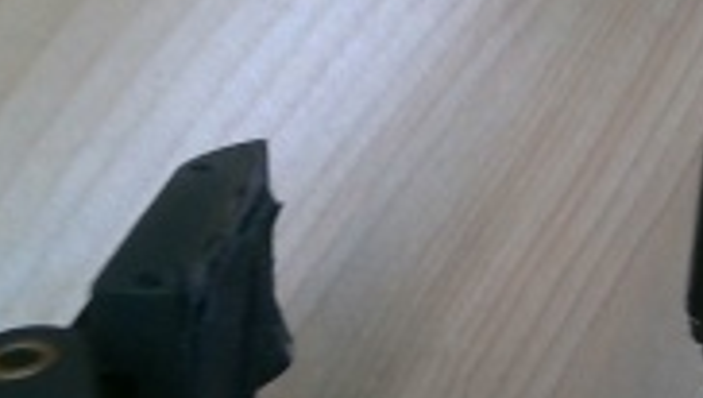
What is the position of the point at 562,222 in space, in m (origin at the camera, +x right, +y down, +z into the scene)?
(0.038, 0.004, 0.150)

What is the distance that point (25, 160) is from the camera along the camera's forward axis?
0.144 meters

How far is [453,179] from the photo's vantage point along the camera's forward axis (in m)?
0.150

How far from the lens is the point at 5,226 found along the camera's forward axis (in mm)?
141

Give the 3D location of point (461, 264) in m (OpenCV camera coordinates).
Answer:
(0.019, 0.011, 0.146)

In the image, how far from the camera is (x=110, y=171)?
14.5 cm

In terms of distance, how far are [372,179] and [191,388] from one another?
3.17 inches

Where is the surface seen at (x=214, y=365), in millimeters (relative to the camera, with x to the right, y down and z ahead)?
(-12, 15, 78)

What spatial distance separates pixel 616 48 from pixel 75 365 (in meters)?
0.126

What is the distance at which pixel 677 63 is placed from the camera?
0.531 ft

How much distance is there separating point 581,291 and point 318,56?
0.209 feet

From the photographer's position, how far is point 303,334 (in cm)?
14.0

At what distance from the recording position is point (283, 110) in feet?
0.496

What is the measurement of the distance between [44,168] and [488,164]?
77 mm

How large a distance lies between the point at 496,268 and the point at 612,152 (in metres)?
0.033

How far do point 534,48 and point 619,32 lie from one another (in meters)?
0.018

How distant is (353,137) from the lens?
0.495 feet

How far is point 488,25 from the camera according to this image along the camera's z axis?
0.160 metres
